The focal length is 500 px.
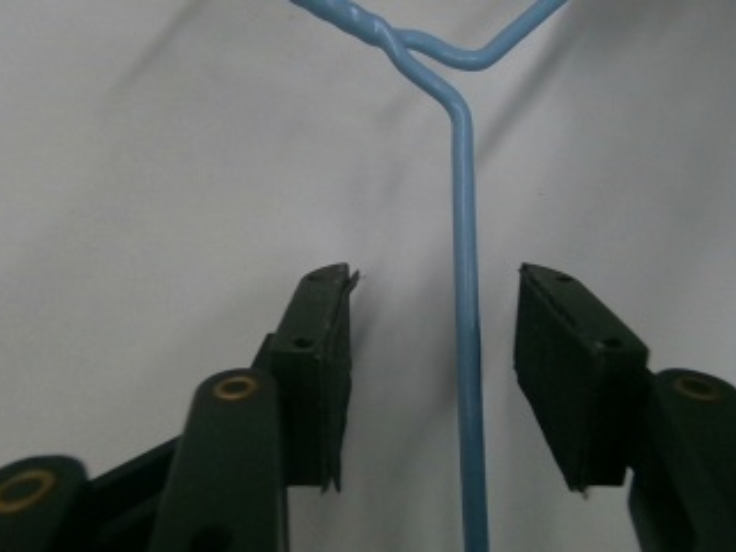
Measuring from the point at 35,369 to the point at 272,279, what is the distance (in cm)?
5.7

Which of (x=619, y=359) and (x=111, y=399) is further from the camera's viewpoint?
(x=111, y=399)

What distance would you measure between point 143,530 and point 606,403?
6.2 cm

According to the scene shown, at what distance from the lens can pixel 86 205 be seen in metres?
0.126

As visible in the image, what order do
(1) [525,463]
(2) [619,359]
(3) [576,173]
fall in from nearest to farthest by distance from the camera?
(2) [619,359]
(1) [525,463]
(3) [576,173]

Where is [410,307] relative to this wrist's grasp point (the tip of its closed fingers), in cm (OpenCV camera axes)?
(-0.3, 0.0, 0.8)

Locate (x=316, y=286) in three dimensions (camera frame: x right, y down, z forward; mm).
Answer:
(-9, 2, 91)

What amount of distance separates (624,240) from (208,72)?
4.71 inches

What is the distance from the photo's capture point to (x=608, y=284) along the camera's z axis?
12.4cm

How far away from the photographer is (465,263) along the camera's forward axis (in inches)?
4.80

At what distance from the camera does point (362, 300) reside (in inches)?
4.76

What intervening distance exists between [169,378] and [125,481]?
2.09 inches

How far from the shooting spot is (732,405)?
61 mm

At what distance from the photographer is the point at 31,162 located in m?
0.128

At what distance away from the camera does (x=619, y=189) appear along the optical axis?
0.429 feet

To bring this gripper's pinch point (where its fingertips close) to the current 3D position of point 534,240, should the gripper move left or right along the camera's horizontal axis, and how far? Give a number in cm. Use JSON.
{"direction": "right", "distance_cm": 3.0}

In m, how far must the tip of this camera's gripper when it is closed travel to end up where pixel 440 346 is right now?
0.011

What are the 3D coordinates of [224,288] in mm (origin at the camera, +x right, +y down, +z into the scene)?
(-34, 3, 121)

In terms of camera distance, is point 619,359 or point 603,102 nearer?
point 619,359

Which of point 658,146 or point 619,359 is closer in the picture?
point 619,359

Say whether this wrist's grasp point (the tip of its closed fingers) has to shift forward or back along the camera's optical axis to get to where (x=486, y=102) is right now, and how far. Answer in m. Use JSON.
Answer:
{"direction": "forward", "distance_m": 0.024}

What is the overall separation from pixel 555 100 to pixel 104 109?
122mm

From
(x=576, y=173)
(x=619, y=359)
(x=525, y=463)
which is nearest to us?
(x=619, y=359)

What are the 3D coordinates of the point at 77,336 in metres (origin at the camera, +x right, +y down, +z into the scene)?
(-0.067, 0.014, 0.117)

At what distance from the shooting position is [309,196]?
0.419 feet

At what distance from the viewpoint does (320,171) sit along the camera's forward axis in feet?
0.426

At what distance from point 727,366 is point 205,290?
12.8 cm
